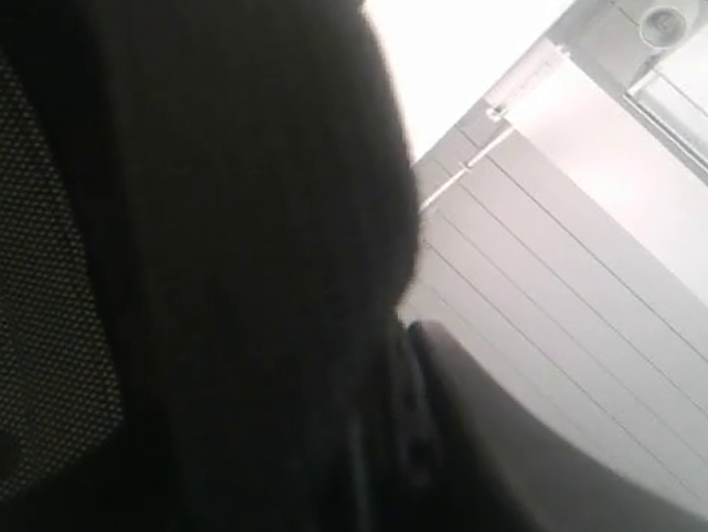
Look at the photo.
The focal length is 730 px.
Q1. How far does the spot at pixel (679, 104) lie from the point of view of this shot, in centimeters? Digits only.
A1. 241.4

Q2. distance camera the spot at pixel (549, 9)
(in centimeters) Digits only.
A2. 258.3

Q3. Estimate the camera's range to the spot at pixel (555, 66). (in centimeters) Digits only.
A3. 282.4

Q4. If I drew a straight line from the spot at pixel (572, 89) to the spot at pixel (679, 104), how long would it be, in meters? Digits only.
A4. 0.497

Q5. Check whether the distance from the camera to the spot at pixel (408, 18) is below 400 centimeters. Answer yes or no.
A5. yes

